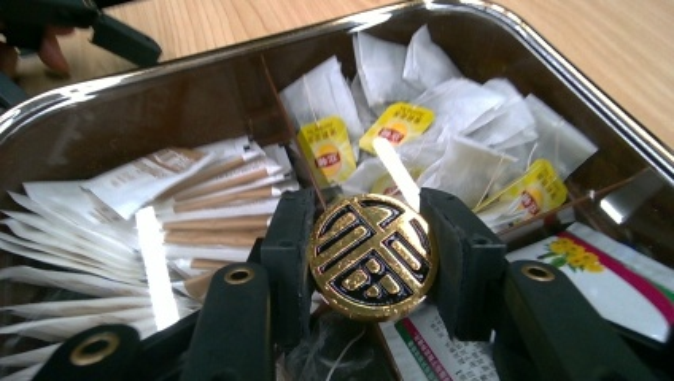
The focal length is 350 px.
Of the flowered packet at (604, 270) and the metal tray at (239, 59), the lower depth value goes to the flowered packet.
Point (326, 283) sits 0.083 meters from the camera.
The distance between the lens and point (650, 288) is 0.125 meters.
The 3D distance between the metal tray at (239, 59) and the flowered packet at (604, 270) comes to 0.182 meters.
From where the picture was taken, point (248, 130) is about 0.203 meters away.
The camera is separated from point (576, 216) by 0.153 meters.
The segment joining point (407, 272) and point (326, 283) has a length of 0.020 meters.
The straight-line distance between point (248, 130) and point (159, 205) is 0.071 meters.
